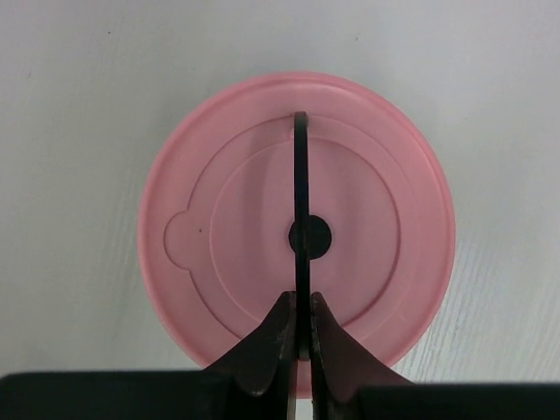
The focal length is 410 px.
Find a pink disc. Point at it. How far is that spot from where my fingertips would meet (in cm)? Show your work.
Where the fingertips would meet: at (301, 302), depth ≈ 14.9 cm
Pink disc: at (216, 210), depth ≈ 15.8 cm
Ahead = object depth - fingertip depth = 15.8 - 14.9 = 0.9 cm
Right of the fingertips ≈ -3.3 cm
Down from the fingertips ≈ -3.5 cm
Straight-line distance = √(ahead² + right² + down²) = √(0.9² + (-3.3)² + (-3.5)²) = 4.9 cm
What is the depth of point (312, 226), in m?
0.160
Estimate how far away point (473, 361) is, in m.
0.240
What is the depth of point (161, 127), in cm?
21.8
